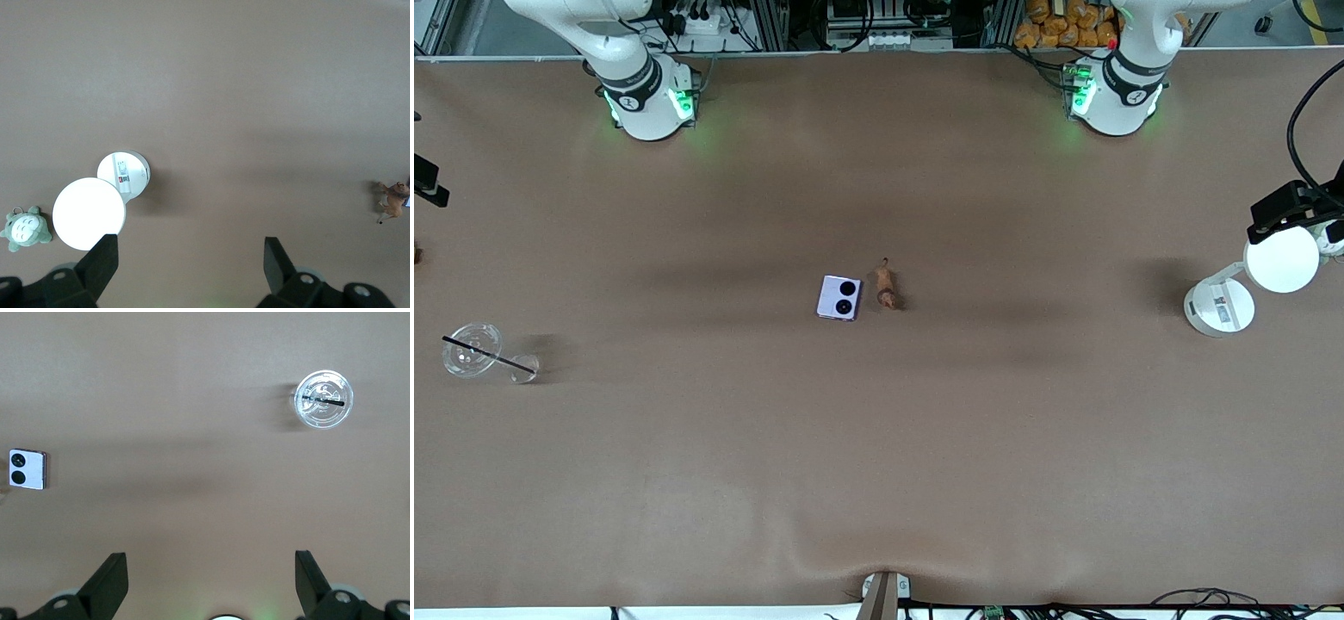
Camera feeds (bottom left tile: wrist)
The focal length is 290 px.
**Estimate the phone seen at (x=27, y=469)'s real width, not how big it looks in the image.**
8.4 cm

**How far from the camera would you say the phone seen at (x=27, y=469) is?**
63.8 cm

